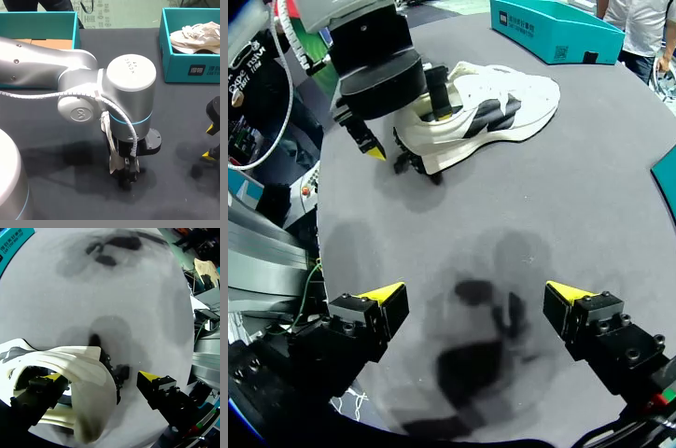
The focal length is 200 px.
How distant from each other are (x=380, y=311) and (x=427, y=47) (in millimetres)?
723

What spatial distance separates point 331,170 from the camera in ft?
1.165

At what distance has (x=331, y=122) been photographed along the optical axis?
418 millimetres

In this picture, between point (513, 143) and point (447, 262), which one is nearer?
point (447, 262)

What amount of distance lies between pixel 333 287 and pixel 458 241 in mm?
227

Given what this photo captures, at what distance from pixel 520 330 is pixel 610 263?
0.154 metres

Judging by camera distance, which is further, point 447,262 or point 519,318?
point 447,262

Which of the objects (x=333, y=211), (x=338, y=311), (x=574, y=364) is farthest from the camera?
(x=333, y=211)

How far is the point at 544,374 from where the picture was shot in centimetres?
18.4

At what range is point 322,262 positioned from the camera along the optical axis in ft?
0.973

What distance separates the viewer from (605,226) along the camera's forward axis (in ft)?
0.721

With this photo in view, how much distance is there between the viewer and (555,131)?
277 mm

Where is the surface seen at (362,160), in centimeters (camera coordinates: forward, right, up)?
(33.9, -17.6, 11.7)

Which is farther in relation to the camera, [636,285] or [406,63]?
[636,285]

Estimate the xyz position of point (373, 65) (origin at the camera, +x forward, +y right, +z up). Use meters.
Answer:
(0.120, -0.074, 0.134)

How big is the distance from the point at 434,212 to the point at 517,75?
0.234 metres

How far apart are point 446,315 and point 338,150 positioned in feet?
1.294

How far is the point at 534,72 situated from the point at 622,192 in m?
0.338

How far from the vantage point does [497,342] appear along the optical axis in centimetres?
21.2

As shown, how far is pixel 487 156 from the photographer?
287 mm

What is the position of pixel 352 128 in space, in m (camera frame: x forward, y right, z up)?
(0.195, -0.122, 0.111)

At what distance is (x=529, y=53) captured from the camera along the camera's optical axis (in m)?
0.362

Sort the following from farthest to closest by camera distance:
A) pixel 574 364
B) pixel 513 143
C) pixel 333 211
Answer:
pixel 333 211, pixel 513 143, pixel 574 364
